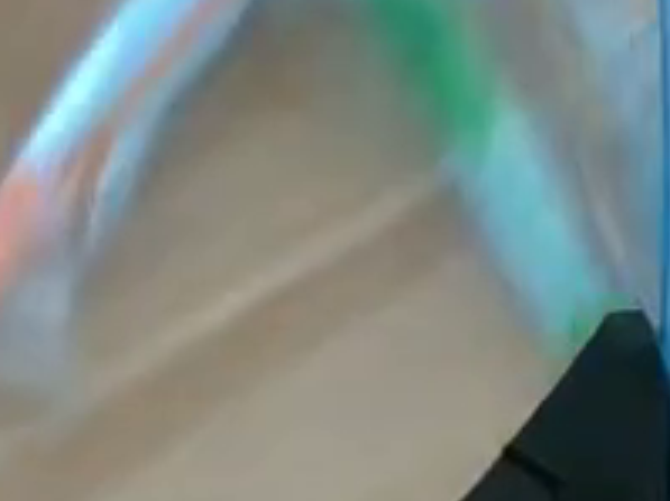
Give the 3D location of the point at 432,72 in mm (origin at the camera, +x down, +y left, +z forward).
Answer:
(-30, -16, 181)

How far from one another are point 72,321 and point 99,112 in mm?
34

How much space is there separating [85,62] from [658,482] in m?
0.118

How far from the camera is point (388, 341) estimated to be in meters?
0.202

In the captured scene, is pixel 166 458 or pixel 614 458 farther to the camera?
pixel 166 458

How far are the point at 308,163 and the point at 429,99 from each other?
2.3 centimetres

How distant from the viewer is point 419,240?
19.5 cm

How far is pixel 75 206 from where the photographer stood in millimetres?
173

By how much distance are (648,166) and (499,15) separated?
0.152ft

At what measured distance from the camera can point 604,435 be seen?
7.4cm

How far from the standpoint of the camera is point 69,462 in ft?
0.631

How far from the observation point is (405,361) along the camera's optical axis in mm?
205

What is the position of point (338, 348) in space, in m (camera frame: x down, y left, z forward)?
(0.017, -0.002, 0.199)

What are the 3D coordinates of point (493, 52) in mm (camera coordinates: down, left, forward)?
(-34, -27, 183)

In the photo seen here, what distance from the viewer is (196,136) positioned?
0.572 feet

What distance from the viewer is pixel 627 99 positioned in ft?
0.643

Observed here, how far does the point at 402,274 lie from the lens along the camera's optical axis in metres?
0.197

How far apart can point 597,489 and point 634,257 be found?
0.152 metres

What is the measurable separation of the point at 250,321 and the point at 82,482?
0.123ft
